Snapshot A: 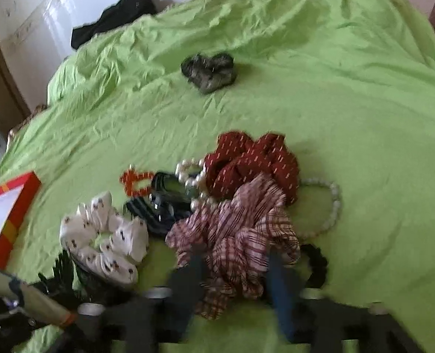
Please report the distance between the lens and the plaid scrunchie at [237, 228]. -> 13.2 centimetres
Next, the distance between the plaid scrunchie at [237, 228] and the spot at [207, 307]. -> 5.0 centimetres
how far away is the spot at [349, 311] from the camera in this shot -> 6.1 centimetres
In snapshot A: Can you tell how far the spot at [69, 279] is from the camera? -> 13.3 centimetres
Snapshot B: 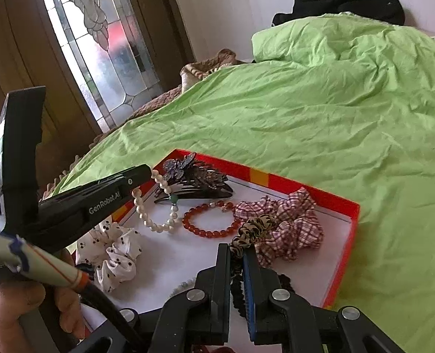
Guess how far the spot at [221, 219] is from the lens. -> 25.5 centimetres
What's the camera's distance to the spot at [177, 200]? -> 28.7 centimetres
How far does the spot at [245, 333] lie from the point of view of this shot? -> 15.6 centimetres
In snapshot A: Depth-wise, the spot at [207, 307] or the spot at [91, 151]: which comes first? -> the spot at [207, 307]
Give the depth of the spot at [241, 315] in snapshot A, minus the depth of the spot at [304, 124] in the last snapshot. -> -24.9 centimetres
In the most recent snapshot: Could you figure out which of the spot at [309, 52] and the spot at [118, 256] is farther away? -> the spot at [309, 52]
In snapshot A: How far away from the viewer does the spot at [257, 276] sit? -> 11.1 centimetres
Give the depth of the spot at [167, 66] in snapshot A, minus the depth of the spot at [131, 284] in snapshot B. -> 24.8 centimetres
